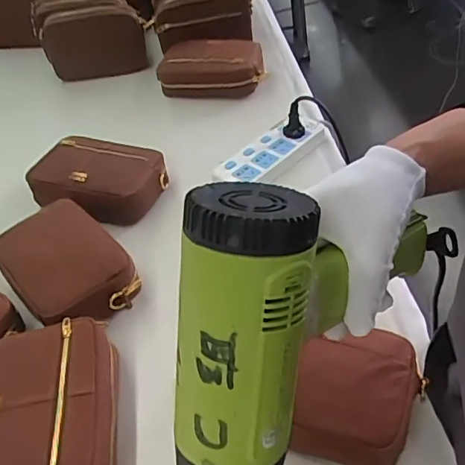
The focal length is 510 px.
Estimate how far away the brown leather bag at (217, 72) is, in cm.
97.3
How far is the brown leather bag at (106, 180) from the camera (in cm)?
76.2
